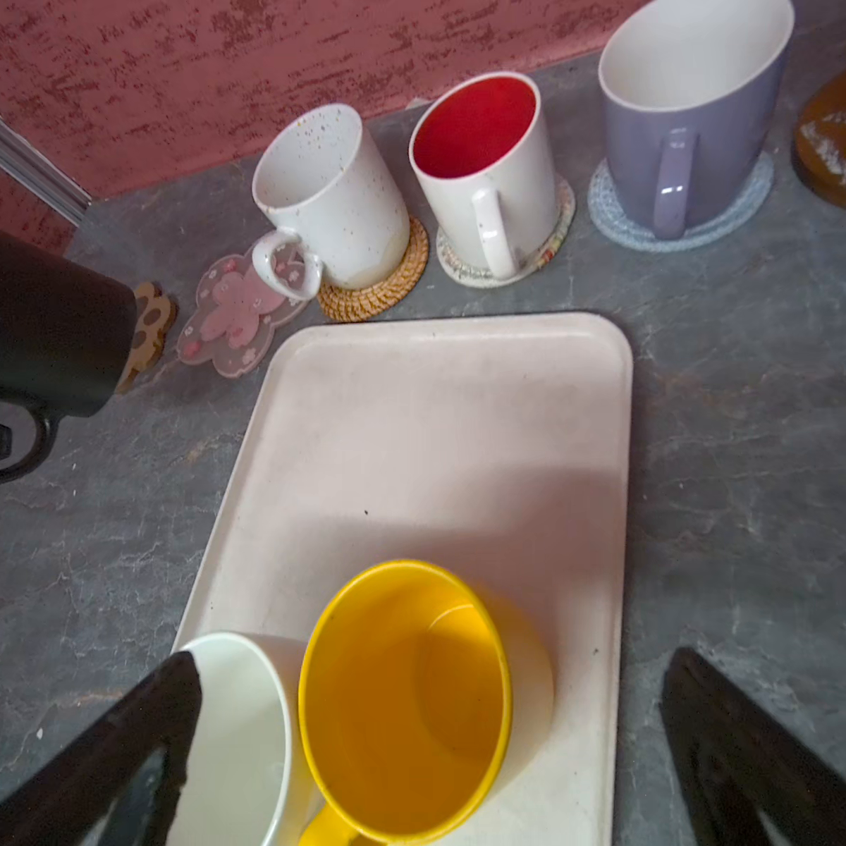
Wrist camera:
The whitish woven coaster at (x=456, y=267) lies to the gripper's right.
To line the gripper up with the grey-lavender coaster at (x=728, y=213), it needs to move 0.190 m to the right.
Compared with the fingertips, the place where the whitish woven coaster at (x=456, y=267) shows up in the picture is higher.
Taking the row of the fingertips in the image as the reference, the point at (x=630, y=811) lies below it.
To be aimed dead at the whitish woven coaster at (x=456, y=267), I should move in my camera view up.
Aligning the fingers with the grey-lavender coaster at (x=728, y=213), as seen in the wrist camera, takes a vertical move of 0.058 m up.
